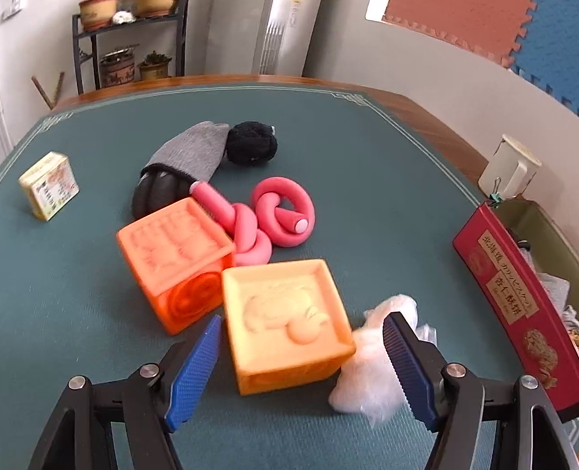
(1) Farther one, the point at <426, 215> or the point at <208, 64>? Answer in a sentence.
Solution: The point at <208, 64> is farther.
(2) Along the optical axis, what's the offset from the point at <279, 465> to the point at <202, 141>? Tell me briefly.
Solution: By about 0.122 m.
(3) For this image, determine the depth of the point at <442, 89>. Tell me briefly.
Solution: Roughly 0.578 m.
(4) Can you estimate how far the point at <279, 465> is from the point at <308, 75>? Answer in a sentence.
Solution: My estimate is 1.635 m.
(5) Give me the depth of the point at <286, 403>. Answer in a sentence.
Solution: I'd say 0.136 m.
